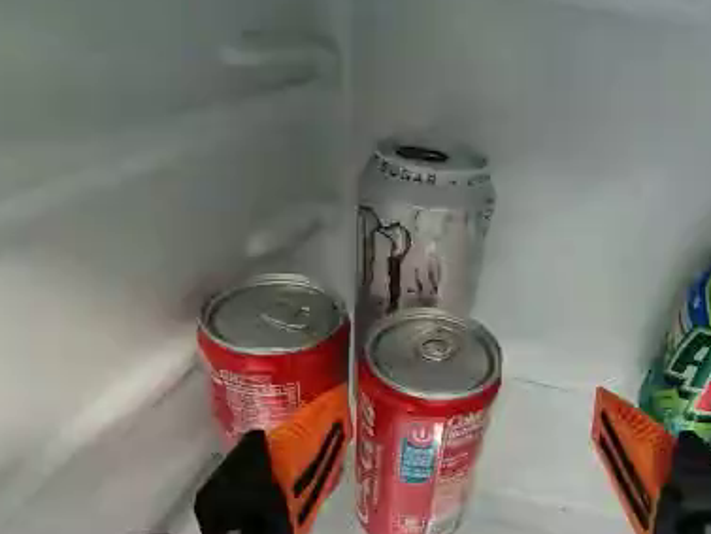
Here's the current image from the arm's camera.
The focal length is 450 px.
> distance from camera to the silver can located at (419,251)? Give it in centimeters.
20.6 cm.
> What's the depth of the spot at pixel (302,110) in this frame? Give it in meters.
0.262 m.
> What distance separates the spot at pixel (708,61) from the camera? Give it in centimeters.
21.0 cm.
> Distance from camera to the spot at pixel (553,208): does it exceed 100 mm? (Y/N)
Y.
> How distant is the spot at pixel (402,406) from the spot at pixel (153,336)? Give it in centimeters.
9.9 cm.
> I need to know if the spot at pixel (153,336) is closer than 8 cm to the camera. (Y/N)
N.
